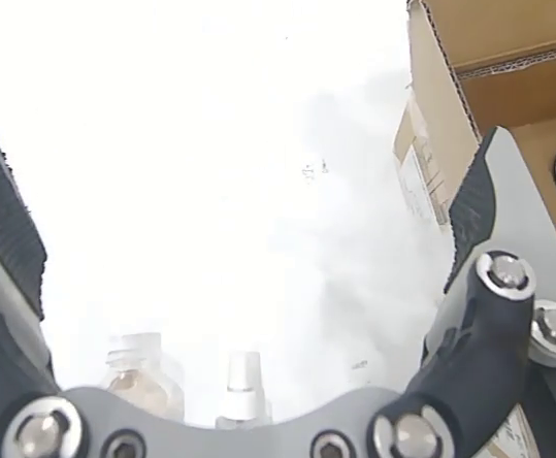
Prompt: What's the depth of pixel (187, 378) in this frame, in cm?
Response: 45.6 cm.

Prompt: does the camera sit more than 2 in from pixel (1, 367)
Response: yes

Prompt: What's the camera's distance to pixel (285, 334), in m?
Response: I'd estimate 0.451 m.

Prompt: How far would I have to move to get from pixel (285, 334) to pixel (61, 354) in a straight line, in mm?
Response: Estimated: 206 mm.

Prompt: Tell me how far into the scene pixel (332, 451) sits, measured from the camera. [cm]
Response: Roughly 7.0 cm.

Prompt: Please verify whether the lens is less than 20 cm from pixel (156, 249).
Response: no

